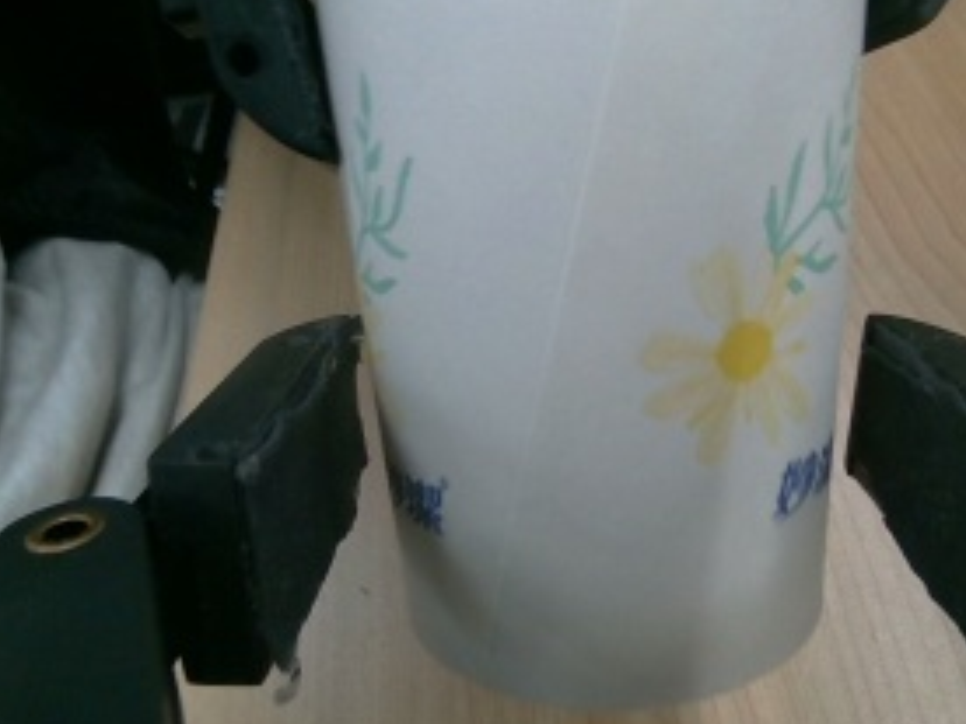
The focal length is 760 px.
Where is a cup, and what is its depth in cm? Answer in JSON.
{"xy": [593, 288], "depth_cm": 7.1}
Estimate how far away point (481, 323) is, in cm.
7.4
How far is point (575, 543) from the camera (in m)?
0.09
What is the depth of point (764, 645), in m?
0.09
